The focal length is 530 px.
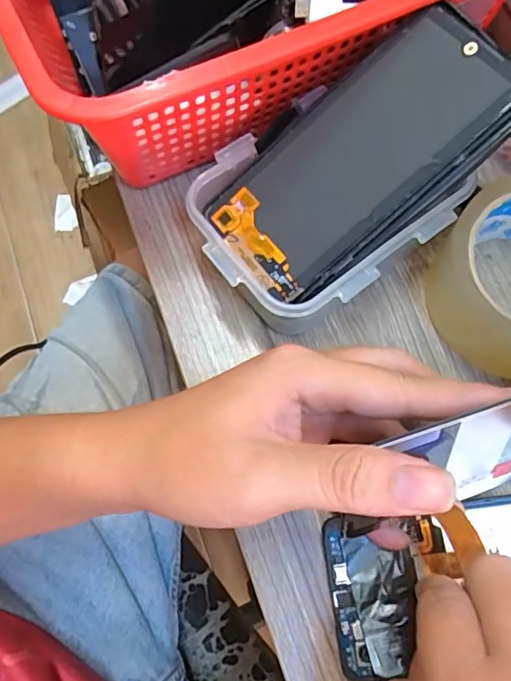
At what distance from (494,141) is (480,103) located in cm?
1.8

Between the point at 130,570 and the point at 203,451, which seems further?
the point at 130,570

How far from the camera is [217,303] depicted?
12.13 inches

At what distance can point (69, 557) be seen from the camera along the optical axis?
0.40m

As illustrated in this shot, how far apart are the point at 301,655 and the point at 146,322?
0.33 m

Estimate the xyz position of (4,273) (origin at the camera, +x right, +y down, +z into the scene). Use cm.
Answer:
(-54.3, -14.5, 117.6)

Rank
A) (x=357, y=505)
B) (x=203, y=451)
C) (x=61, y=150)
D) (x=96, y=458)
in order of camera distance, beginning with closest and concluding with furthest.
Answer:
(x=357, y=505)
(x=203, y=451)
(x=96, y=458)
(x=61, y=150)

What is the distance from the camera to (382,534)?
0.25 m

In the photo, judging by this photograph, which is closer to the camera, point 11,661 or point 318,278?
point 318,278

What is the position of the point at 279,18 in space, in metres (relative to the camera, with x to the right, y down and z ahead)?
(0.012, -0.156, 0.262)

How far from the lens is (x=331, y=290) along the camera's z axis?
0.26 metres

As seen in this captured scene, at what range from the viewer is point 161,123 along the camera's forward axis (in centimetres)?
27.3

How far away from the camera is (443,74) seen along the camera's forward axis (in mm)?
257

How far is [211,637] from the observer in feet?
1.64

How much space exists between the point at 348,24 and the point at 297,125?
0.05m

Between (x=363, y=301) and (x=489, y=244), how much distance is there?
8.6cm

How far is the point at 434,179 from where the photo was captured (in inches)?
9.91

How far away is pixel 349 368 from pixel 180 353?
0.11m

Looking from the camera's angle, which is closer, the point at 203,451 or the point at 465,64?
the point at 203,451

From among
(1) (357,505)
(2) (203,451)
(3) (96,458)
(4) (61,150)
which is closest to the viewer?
(1) (357,505)

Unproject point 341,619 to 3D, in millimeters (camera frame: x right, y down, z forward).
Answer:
(41, 133, 250)

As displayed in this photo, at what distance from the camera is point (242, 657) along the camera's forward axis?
19.66 inches

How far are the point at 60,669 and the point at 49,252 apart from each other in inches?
38.86
